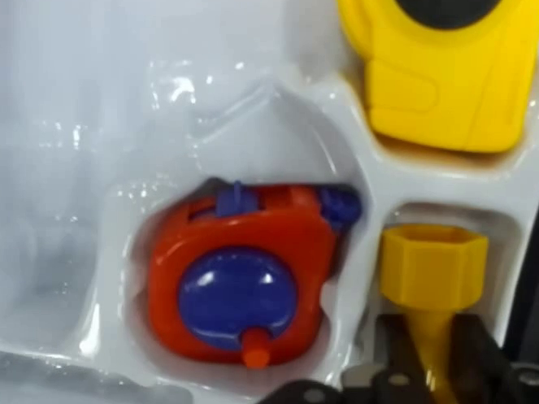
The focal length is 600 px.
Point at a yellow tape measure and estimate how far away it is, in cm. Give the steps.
Position in the image: (447, 94)
Edge pixels: (364, 71), (533, 71)
Span in pixels = 533 − 364 = 169 px
Physical span ≈ 3.8 cm
Distance = focal length × physical span / span in pixels = 600 × 3.8 / 169 = 13.5 cm
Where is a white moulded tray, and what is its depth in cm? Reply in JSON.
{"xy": [41, 257], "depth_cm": 17.6}
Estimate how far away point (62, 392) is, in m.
0.184
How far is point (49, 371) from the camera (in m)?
0.184
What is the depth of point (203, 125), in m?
0.166
